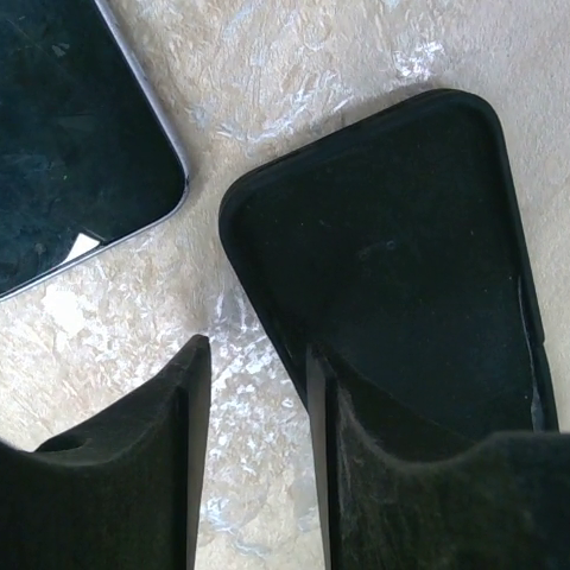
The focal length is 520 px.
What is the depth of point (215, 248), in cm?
14.6
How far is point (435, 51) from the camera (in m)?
0.13
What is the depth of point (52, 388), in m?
0.16
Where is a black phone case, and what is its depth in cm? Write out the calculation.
Location: (372, 236)
Edge pixels: (255, 309), (526, 253)
Span in the image = √((526 − 255)² + (309 − 253)²) = 277 px
Physical span ≈ 8.0 cm
Depth = focal length × physical span / span in the image = 520 × 8.0 / 277 = 15.0 cm
